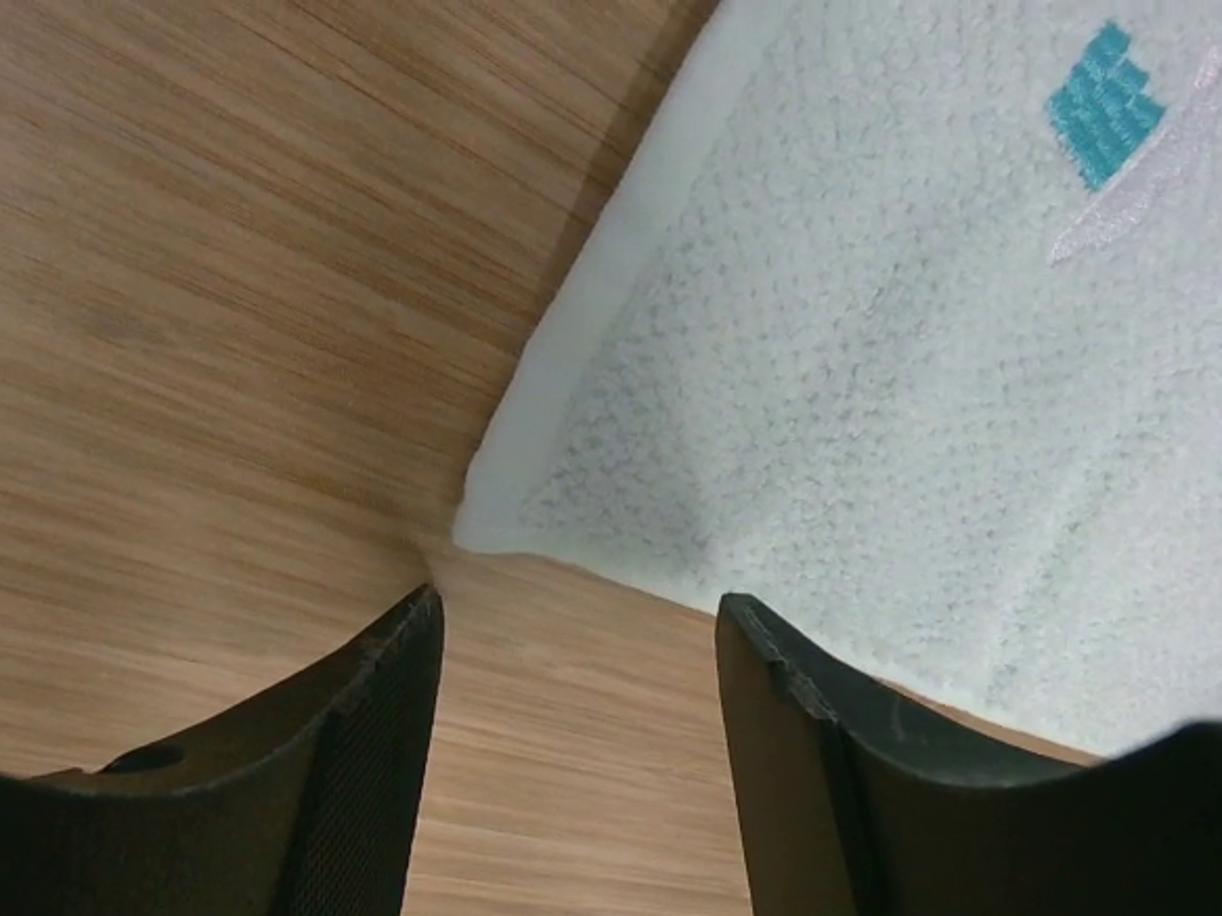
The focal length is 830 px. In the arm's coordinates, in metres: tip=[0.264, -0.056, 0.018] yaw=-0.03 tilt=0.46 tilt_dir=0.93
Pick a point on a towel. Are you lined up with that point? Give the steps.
Towel: at (898, 357)
Spot straight below the gripper: (570, 578)
Error right in the picture ≈ 0.063 m
Error up in the picture ≈ 0.039 m
Picture right, in the arm's axes = (cos(yaw), sin(yaw)) = (cos(-0.03), sin(-0.03)) = (1.000, -0.030)
Picture up, in the arm's axes = (-sin(yaw), cos(yaw)) = (0.030, 1.000)
Move = error right × picture right + error up × picture up = 0.063 × (1.000, -0.030) + 0.039 × (0.030, 1.000) = (0.064, 0.037) m
Target = tip + move = (0.264, -0.056) + (0.064, 0.037) = (0.328, -0.019) m
Length of the move = √(0.064² + 0.037²) = 0.074 m
Lined up (within 0.02 m)? 0.074 ≥ 0.02, so no
